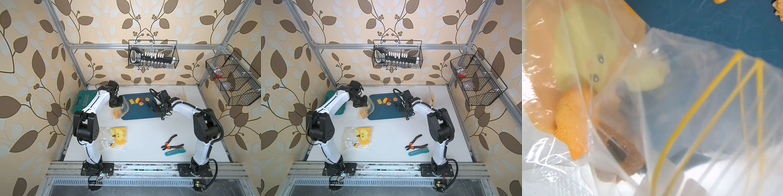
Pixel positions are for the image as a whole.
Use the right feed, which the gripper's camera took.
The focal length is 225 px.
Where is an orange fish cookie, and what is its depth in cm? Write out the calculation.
Pixel: (570, 122)
Opposite edges: (569, 150), (577, 85)
Apparent size = sqrt((577 - 569)^2 + (150 - 85)^2) = 65 px
Physical size ≈ 5.1 cm
Distance from the camera = focal length * physical size / apparent size = 225 * 5.1 / 65 = 17.7 cm
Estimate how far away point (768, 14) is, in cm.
22.8
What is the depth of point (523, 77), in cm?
16.4
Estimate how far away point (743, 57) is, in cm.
22.7
